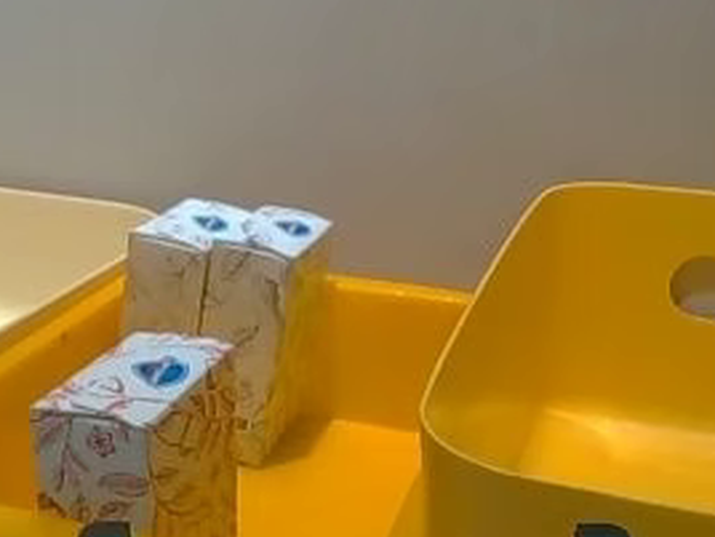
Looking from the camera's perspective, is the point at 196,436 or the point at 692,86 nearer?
the point at 196,436

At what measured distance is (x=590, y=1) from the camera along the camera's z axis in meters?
0.475

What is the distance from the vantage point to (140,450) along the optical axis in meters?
0.270

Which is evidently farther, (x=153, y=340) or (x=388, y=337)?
(x=388, y=337)

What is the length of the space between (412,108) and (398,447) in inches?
6.38

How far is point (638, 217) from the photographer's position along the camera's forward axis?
19.28 inches

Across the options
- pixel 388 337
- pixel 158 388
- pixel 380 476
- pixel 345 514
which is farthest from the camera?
pixel 388 337

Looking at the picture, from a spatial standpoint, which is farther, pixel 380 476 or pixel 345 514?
pixel 380 476

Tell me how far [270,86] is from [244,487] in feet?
0.675

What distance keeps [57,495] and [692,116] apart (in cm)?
32.7

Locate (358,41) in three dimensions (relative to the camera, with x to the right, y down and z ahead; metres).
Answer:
(0.000, -0.108, 0.511)

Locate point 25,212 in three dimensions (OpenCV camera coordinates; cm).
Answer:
(-18.7, -3.1, 58.2)

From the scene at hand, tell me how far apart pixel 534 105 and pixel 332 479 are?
0.195 meters

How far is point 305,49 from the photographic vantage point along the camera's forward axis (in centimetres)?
52.0

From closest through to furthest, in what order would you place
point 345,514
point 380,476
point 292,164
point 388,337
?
1. point 345,514
2. point 380,476
3. point 388,337
4. point 292,164

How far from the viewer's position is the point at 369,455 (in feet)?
1.542

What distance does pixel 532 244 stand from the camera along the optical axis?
44.9 cm

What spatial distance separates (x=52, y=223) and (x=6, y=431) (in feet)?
0.727

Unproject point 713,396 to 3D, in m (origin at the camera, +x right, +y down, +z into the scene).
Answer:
(0.166, 0.061, 0.499)

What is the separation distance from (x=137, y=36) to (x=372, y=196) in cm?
14.7

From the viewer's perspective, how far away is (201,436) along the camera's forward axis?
30.3cm

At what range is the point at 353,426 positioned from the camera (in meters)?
0.493

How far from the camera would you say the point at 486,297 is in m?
0.353
